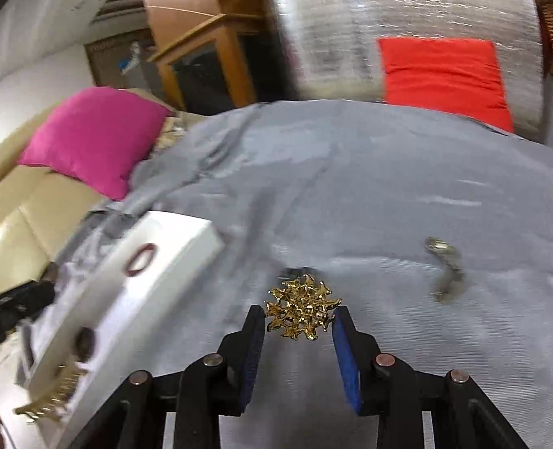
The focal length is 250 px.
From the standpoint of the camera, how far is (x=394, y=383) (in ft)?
0.201

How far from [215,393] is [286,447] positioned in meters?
0.104

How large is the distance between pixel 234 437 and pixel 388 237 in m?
0.230

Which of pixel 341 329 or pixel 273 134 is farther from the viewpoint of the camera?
pixel 273 134

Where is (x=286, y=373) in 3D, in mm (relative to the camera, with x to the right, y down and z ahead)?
(6, 109, 162)

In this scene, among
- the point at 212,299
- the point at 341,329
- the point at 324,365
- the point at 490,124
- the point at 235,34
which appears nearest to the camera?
the point at 341,329

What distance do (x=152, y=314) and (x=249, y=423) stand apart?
14.0 centimetres

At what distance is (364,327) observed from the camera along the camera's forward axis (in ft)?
0.570

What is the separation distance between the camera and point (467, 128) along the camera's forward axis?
428 millimetres

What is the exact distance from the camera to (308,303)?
0.392 feet

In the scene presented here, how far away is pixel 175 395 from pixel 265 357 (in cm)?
12.8

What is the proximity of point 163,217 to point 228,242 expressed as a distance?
0.109 meters

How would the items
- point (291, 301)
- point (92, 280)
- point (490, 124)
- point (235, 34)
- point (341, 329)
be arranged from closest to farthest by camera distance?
point (341, 329) < point (291, 301) < point (92, 280) < point (490, 124) < point (235, 34)

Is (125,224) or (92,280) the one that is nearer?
(92,280)

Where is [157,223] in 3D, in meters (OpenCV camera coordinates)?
(-0.174, -0.004, 0.342)

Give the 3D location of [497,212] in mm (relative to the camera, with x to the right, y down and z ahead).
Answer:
(260, -22, 215)

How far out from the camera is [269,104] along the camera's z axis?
63.7 centimetres

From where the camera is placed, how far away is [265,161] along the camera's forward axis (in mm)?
532

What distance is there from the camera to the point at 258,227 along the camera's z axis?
12.29 inches

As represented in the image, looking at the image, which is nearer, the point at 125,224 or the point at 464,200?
the point at 464,200

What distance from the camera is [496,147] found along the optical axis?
13.34 inches

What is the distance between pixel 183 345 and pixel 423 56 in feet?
2.923

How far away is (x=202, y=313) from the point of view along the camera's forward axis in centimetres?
22.3
